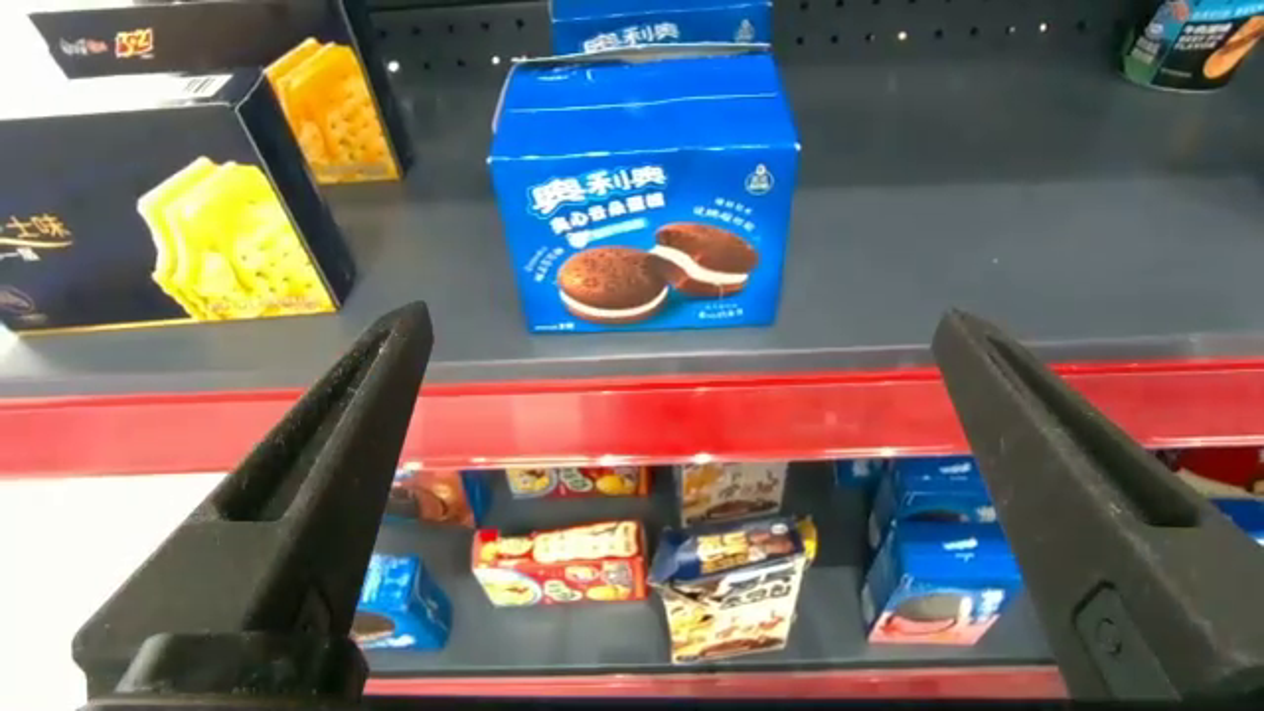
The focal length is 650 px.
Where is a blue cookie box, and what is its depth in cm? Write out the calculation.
Location: (625, 155)
Edge pixels: (495, 194), (793, 184)
Size in the image = √((793 − 495)² + (194 − 184)²) = 298 px
Physical size ≈ 10.2 cm
Depth = focal length × physical size ÷ size in the image = 650 × 10.2 ÷ 298 = 22.2 cm
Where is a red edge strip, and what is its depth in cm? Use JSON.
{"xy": [1187, 403], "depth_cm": 26.2}
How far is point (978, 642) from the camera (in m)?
0.548
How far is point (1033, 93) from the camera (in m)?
0.391
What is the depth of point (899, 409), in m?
0.260
